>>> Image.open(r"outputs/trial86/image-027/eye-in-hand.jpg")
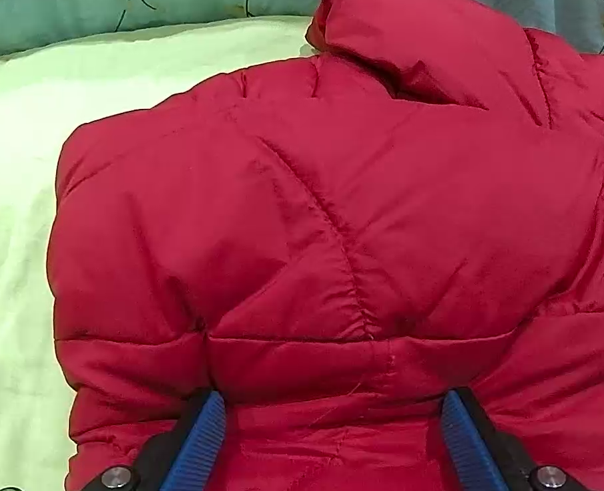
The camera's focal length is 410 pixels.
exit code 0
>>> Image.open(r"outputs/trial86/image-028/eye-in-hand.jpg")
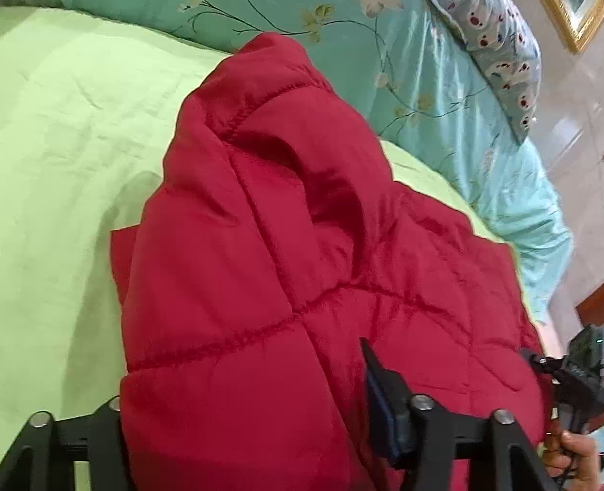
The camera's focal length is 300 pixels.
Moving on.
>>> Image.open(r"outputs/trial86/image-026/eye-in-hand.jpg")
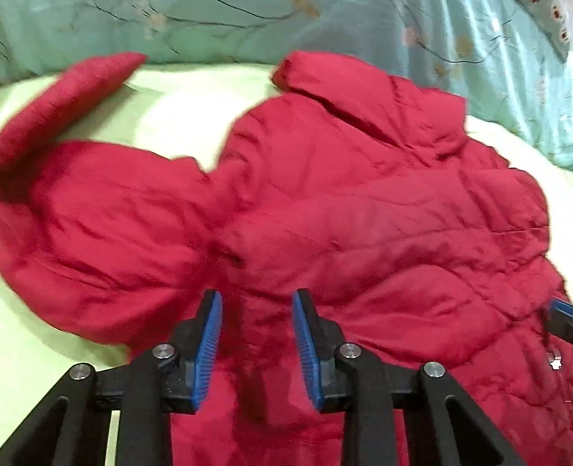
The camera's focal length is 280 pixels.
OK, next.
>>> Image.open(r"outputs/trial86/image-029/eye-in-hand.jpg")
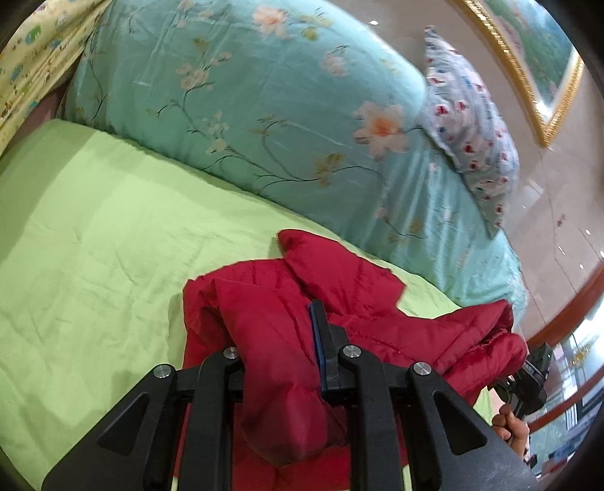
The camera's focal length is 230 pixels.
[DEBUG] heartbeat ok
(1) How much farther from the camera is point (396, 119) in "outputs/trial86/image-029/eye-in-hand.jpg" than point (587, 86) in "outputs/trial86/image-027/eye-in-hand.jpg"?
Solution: 110 mm
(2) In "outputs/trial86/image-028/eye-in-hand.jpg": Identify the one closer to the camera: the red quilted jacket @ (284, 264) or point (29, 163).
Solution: the red quilted jacket @ (284, 264)
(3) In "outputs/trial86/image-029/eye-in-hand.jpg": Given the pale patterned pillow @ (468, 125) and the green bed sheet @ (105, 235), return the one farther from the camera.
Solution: the pale patterned pillow
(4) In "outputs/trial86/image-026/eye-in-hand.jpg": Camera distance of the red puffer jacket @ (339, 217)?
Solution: 152 mm
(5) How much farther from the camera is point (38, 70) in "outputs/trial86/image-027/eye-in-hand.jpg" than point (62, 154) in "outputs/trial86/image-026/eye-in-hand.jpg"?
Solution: 87 mm
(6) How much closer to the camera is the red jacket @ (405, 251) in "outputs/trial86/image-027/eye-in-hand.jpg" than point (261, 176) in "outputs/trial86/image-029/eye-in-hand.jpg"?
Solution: 277 mm
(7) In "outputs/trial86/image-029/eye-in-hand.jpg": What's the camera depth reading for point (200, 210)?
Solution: 328 mm
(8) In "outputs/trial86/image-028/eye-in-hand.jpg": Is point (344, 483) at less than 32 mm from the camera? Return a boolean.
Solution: false
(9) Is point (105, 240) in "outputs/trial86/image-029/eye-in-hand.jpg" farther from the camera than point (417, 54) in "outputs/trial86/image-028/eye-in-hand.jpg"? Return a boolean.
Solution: false
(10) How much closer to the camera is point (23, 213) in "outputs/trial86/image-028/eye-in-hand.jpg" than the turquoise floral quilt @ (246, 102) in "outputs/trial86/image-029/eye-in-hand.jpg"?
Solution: 162 mm
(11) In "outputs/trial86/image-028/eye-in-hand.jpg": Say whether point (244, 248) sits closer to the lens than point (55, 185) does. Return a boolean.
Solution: true
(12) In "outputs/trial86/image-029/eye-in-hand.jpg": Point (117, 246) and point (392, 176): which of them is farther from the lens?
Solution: point (392, 176)
